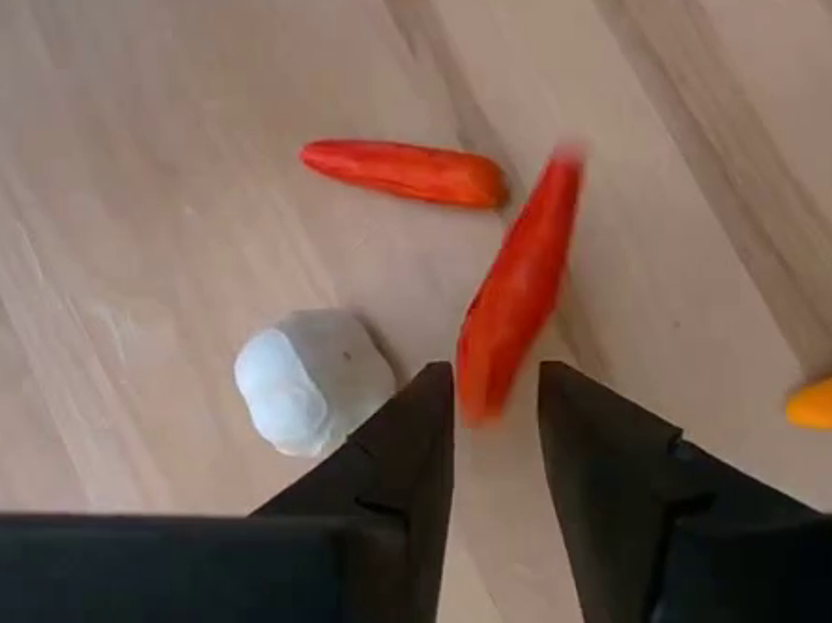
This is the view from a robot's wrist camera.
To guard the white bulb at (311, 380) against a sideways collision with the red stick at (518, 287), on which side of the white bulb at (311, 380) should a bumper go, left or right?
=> right
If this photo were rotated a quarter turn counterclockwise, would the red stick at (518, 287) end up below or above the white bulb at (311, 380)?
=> above
